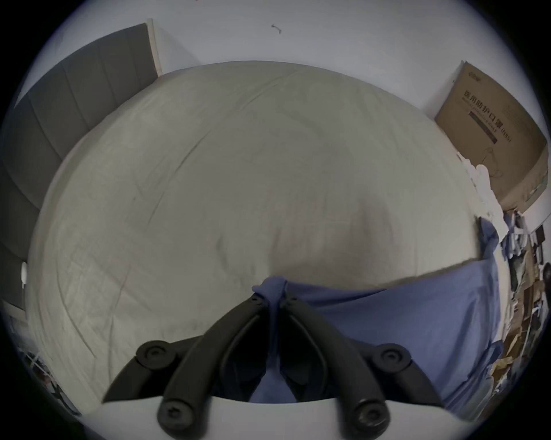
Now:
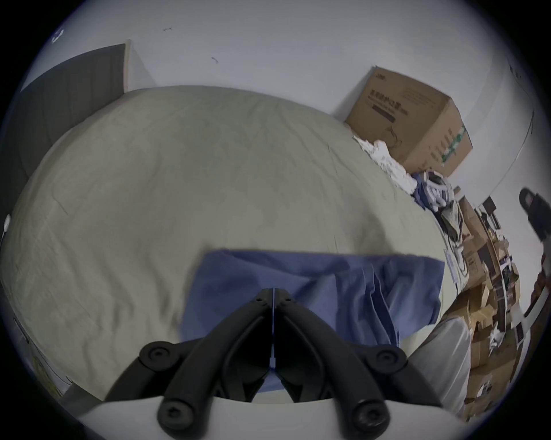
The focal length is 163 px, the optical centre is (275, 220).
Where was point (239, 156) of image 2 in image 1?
[409, 248]
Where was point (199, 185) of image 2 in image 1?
hidden
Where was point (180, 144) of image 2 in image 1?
[293, 208]
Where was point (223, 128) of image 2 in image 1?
[354, 152]
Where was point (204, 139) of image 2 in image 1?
[340, 193]
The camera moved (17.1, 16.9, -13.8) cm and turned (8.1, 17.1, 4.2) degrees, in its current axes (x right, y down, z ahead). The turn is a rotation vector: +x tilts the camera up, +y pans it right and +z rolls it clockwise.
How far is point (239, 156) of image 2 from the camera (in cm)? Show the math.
In image 1: (409, 248)
Lens distortion: too large to triangulate
Depth ≈ 30.2 cm
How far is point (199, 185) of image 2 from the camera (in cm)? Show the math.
In image 1: hidden, so can't triangulate
Depth ≈ 23.2 cm
